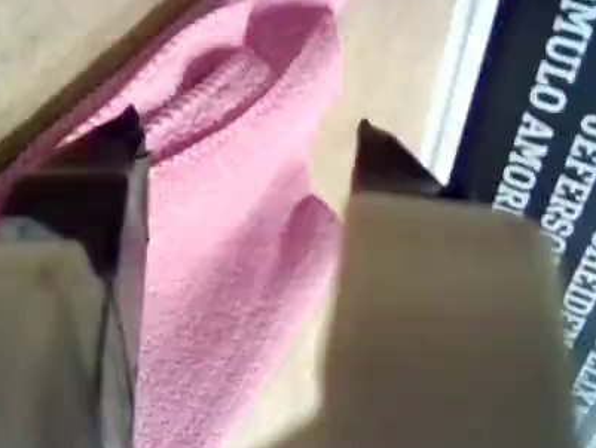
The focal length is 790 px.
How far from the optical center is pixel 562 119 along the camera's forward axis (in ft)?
2.04

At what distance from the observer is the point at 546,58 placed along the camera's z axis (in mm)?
588

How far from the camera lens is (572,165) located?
645mm

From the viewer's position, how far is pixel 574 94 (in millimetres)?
600
